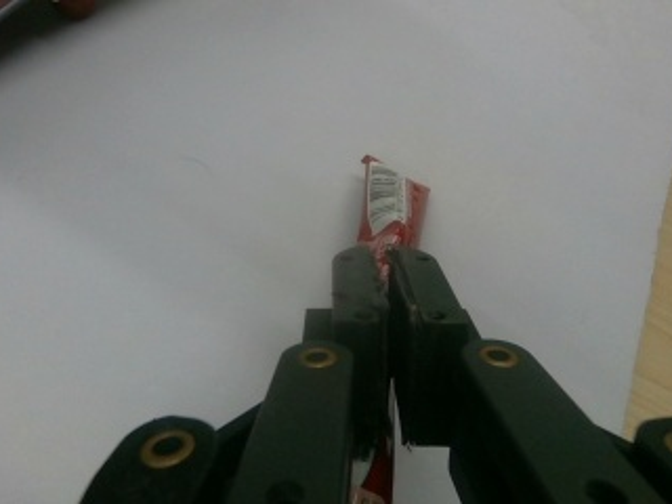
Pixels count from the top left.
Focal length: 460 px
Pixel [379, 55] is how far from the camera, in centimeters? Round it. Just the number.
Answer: 21
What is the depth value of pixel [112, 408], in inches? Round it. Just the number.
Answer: 5
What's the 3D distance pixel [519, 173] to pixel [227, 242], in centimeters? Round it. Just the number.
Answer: 12
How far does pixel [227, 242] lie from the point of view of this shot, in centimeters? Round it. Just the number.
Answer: 15
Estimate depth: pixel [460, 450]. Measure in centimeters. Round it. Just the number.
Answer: 7
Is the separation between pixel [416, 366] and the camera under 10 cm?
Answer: yes
